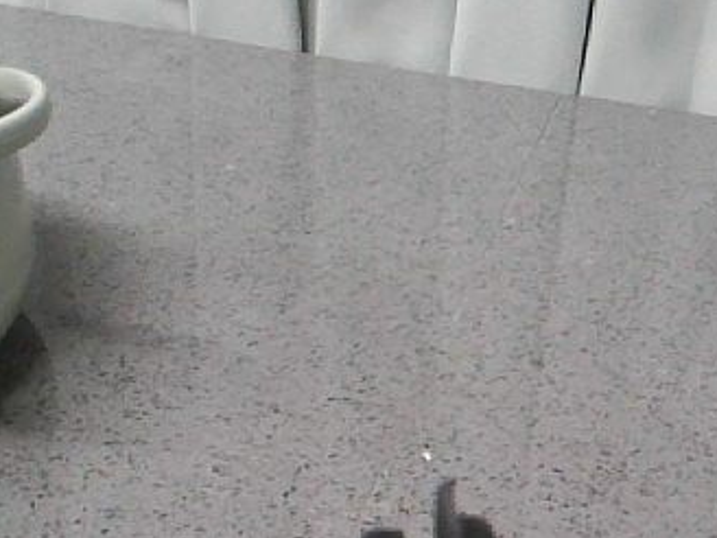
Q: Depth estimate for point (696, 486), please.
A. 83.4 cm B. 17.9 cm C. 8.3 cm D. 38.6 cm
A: D. 38.6 cm
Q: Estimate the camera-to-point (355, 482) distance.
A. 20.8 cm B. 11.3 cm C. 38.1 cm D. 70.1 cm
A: C. 38.1 cm
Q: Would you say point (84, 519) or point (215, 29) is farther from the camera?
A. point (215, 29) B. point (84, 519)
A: A. point (215, 29)
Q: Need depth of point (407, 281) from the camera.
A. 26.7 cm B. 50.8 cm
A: B. 50.8 cm
